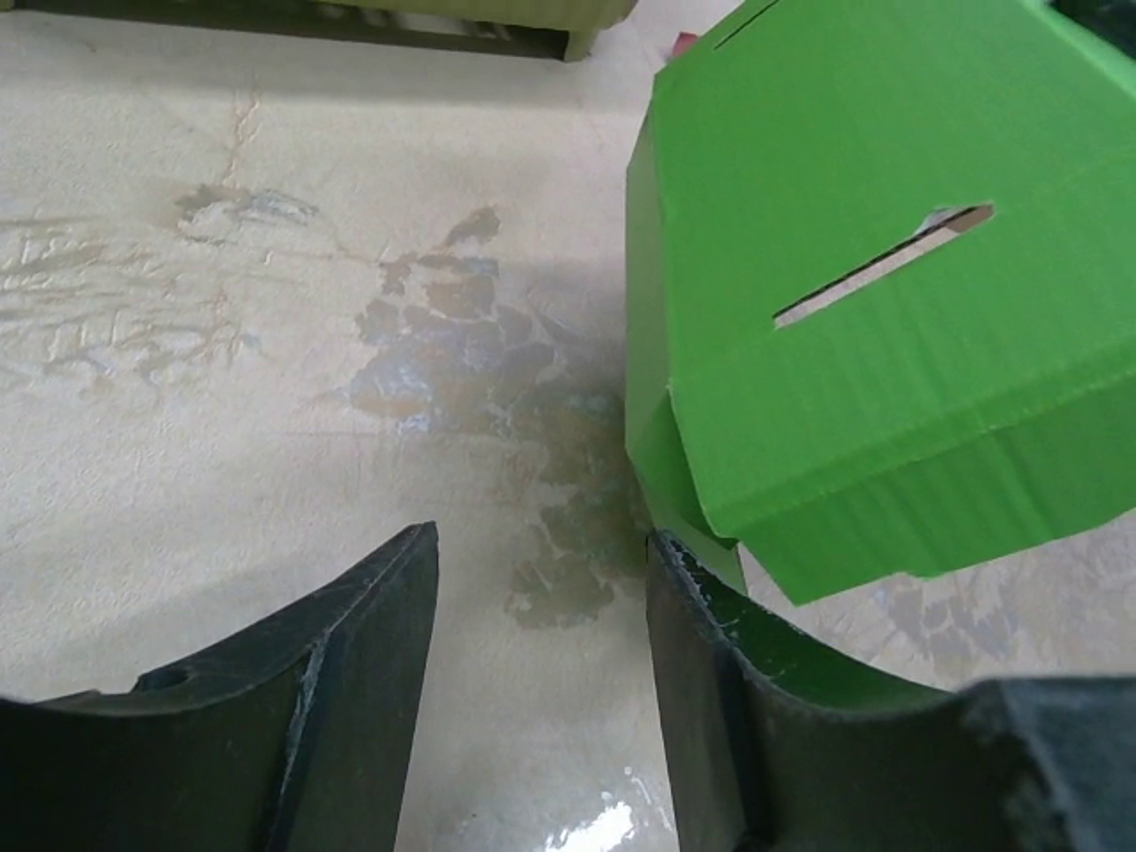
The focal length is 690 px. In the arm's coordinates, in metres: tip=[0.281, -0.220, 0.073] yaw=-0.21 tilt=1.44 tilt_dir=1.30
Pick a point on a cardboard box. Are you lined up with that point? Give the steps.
Cardboard box: at (929, 418)
Where the gripper would land if lowered straight down: (451, 632)
Gap right in the picture: about 0.030 m
Gap up in the picture: about -0.005 m (as if seen from straight overhead; perspective puts the point's pixel above the landing spot)
Picture right, in the arm's axes = (cos(yaw), sin(yaw)) = (cos(-0.21), sin(-0.21)) = (0.978, -0.208)
Picture up, in the arm's axes = (-sin(yaw), cos(yaw)) = (0.208, 0.978)
Move = gap right * picture right + gap up * picture up = 0.030 * (0.978, -0.208) + (-0.005) * (0.208, 0.978) = (0.028, -0.011) m
Target = tip + move = (0.281, -0.220) + (0.028, -0.011) = (0.309, -0.231) m
Distance to move = sqrt(0.028^2 + (-0.011)^2) = 0.030 m
Lined up (within 0.02 m)? 0.030 >= 0.02, so no
